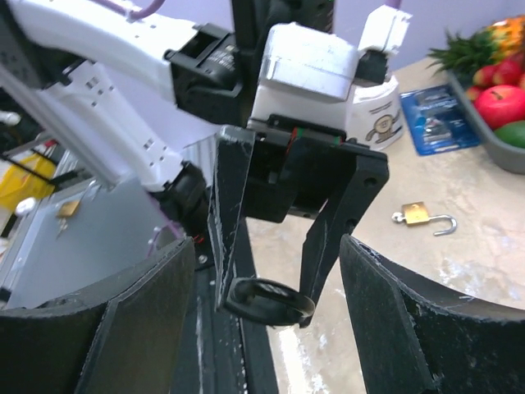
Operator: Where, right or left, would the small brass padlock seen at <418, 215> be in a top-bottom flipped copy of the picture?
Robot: right
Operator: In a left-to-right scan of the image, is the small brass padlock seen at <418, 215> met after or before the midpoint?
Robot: after
